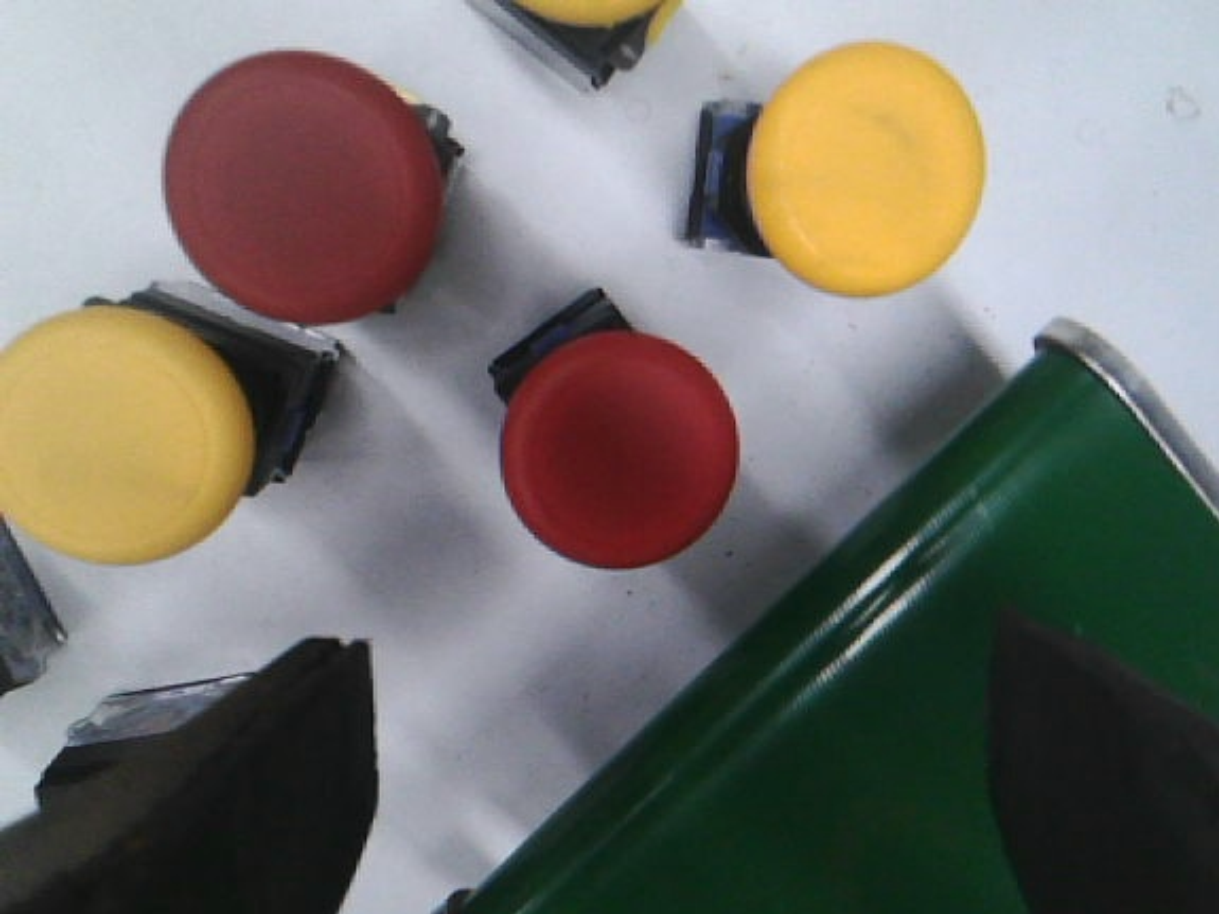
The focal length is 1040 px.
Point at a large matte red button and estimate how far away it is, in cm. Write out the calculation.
Position in the image: (306, 185)
Edge pixels: (245, 305), (364, 68)
Size in pixels = √((364 − 245)² + (305 − 68)²) = 265 px
Actual size ≈ 3.8 cm
Distance from the camera = focal length × actual size ÷ size in pixels = 1040 × 3.8 ÷ 265 = 14.9 cm
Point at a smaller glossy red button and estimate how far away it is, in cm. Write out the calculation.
Position in the image: (620, 450)
Edge pixels: (513, 510), (707, 367)
Size in pixels = √((707 − 513)² + (510 − 367)²) = 241 px
Actual size ≈ 3.9 cm
Distance from the camera = focal length × actual size ÷ size in pixels = 1040 × 3.9 ÷ 241 = 16.8 cm
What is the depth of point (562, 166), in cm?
22.6
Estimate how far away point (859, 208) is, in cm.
16.3
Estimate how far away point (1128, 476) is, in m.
0.183
